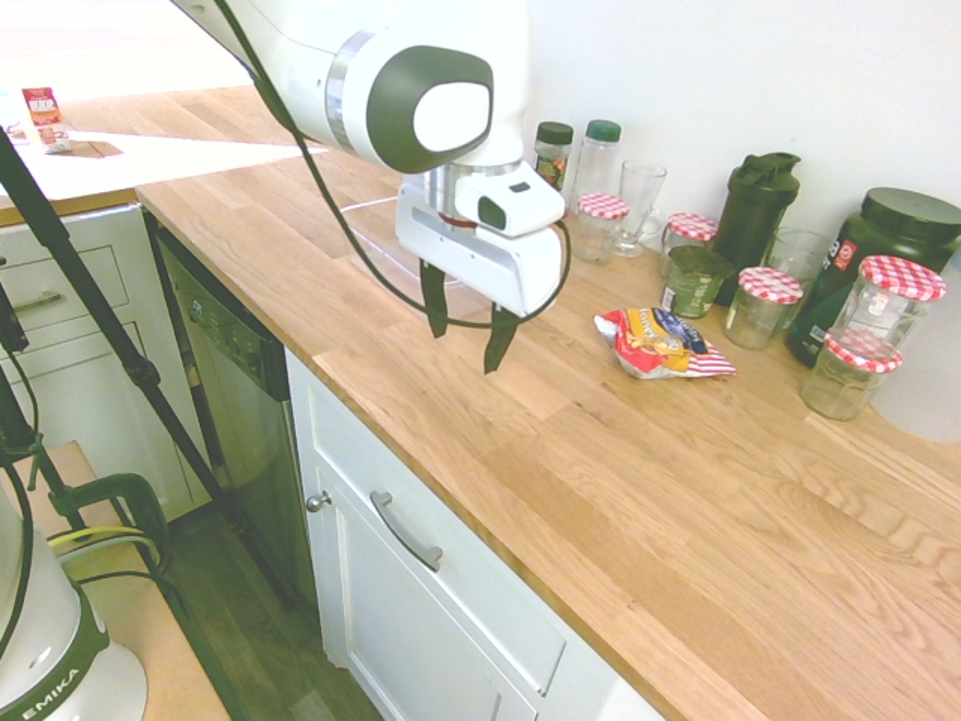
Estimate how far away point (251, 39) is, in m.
0.416
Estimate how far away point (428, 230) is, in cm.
58.8
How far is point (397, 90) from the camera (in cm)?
38.5
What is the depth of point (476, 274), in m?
0.558
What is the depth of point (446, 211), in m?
0.519
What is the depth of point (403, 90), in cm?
38.6
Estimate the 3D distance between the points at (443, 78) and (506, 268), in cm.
17.5
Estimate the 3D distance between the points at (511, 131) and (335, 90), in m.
0.149
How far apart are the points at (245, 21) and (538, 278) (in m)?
0.285
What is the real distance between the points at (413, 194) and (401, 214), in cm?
3.4
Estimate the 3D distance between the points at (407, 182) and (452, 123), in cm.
17.7
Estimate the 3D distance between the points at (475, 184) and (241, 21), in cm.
20.0
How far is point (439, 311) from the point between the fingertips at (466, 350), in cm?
5.2
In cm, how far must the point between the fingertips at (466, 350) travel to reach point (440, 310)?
5.3
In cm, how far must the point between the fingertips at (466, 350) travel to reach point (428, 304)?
6.6
